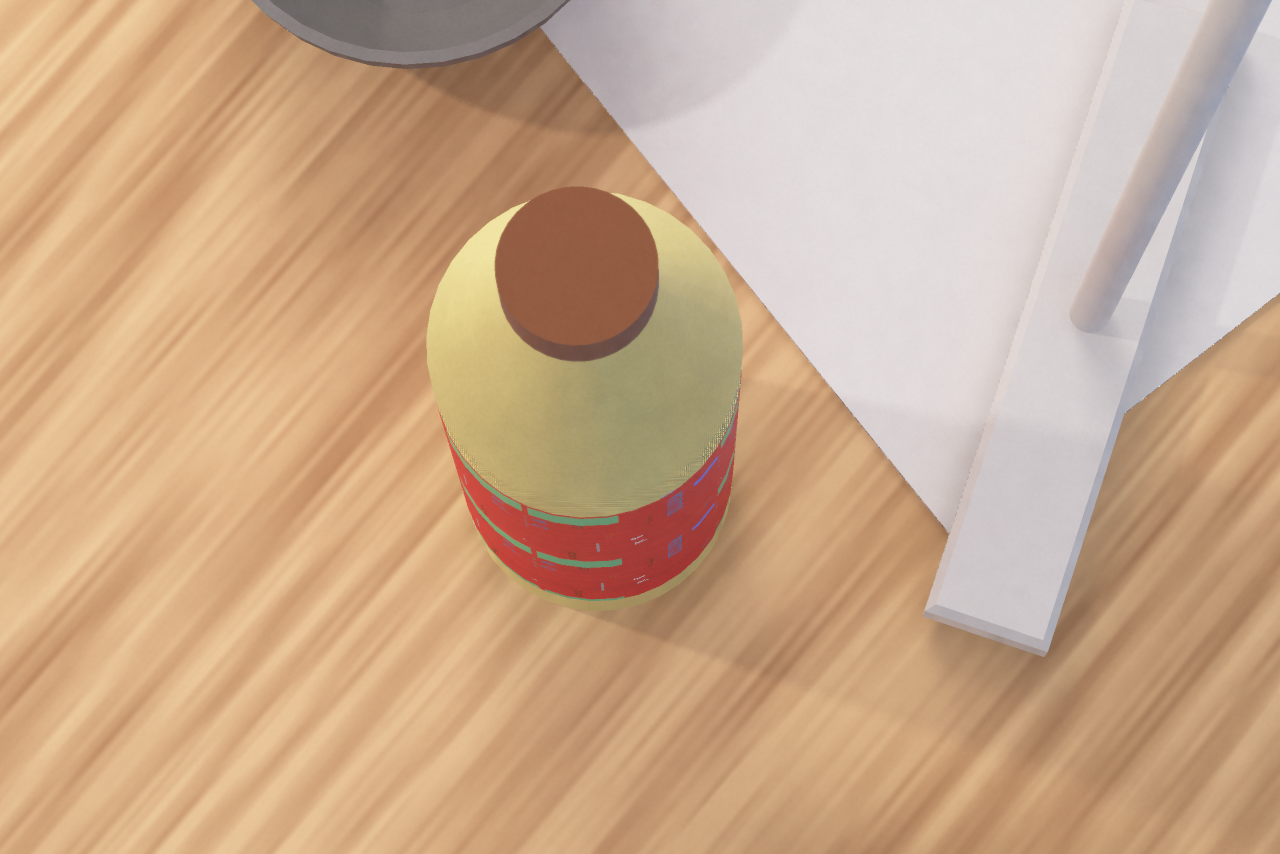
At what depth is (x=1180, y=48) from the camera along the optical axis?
84.5 cm

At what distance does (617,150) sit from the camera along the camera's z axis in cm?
85.5

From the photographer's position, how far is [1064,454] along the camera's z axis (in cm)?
82.4

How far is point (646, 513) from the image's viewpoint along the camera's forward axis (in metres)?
0.72

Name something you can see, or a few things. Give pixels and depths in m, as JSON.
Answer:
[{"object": "bottle", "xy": [589, 394], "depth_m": 0.668}]

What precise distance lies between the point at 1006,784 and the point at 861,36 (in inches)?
7.29

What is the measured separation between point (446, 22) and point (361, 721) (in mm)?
170

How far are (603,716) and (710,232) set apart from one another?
4.72 inches

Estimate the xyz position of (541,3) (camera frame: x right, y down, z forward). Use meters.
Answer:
(-0.023, -0.101, 0.838)

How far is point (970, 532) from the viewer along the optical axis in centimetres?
82.1

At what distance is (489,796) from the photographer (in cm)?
82.2

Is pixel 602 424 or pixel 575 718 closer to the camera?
pixel 602 424

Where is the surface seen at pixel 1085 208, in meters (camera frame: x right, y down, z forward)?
(0.106, -0.052, 0.837)

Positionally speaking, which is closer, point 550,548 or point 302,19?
point 550,548

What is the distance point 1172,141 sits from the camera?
679 mm

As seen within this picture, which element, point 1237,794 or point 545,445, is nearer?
point 545,445

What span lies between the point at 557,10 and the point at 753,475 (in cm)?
11.9

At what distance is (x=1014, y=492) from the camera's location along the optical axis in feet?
2.70
